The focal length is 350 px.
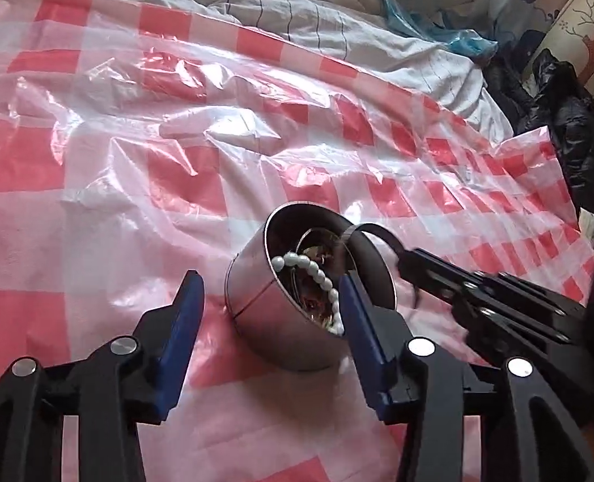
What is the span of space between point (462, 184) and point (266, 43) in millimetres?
373

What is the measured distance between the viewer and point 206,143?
0.25 m

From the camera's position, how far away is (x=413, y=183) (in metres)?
0.41

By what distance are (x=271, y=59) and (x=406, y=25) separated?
645 millimetres

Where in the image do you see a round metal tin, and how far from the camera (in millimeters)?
[271,310], 179 millimeters

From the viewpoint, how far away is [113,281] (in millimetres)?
154

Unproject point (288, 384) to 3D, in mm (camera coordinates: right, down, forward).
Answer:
(-3, 84, 192)

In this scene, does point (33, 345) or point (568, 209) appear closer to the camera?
point (33, 345)

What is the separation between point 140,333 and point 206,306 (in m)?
0.10

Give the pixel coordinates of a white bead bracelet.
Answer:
[317,276]

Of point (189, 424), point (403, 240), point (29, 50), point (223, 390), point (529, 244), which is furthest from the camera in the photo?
point (529, 244)

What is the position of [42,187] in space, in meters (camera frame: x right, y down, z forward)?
(-0.133, -0.024, 0.147)

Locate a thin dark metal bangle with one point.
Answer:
(370, 231)

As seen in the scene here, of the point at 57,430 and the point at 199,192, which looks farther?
the point at 199,192

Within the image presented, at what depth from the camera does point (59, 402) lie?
6.5cm

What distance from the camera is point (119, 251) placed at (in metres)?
0.16

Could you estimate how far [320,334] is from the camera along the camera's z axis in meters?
0.17

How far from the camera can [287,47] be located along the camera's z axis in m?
0.37

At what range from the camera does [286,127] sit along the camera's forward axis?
0.32 m

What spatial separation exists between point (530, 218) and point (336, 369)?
0.58 meters

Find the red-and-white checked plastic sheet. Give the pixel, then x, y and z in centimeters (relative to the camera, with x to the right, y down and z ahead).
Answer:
(45, 163), at (-14.0, -3.9, 15.5)
